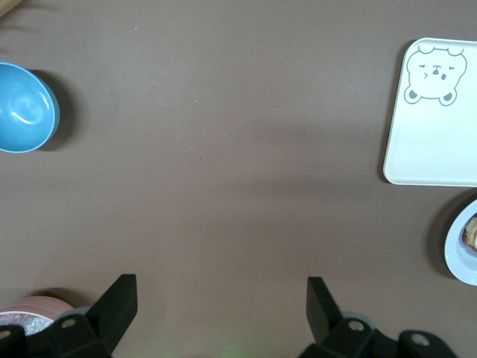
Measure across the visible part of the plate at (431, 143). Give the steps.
Actual size ≈ 27.4 cm
Edge pixels: (430, 38), (430, 184)
Size in pixels = 184 − 38 = 146 px
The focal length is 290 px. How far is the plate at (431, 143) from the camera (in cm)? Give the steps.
Depth = focal length × actual size ÷ size in pixels = 290 × 27.4 ÷ 146 = 54.4 cm
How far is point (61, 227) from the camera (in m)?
0.55
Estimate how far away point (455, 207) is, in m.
0.61
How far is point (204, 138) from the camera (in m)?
0.53
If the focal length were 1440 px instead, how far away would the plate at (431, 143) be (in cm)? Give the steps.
Depth = focal length × actual size ÷ size in pixels = 1440 × 27.4 ÷ 146 = 270.2 cm
